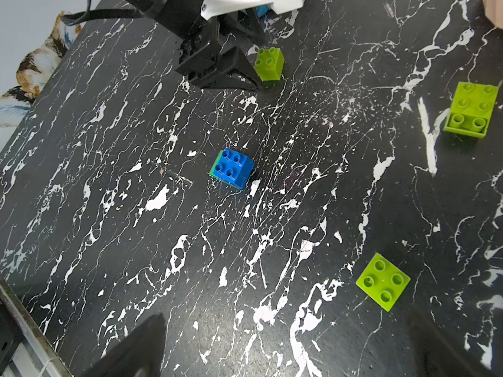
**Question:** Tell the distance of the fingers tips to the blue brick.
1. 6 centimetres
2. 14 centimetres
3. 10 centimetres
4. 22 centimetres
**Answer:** 4

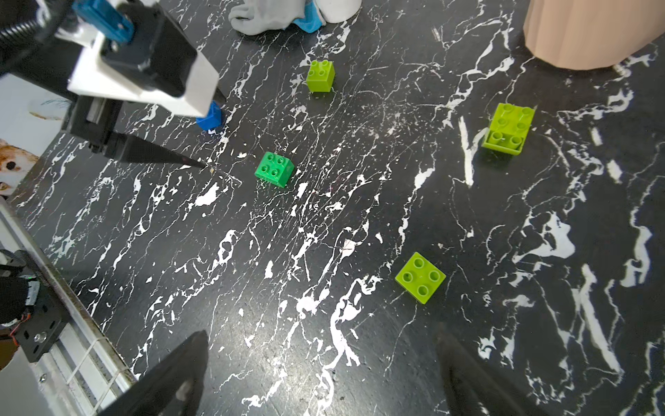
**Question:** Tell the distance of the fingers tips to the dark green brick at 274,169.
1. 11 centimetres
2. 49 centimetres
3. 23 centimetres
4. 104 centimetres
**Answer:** 3

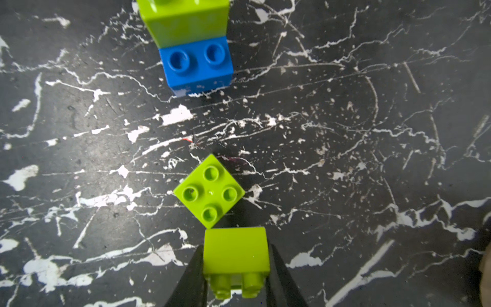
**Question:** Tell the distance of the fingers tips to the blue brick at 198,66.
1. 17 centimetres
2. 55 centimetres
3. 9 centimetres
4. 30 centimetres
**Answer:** 3

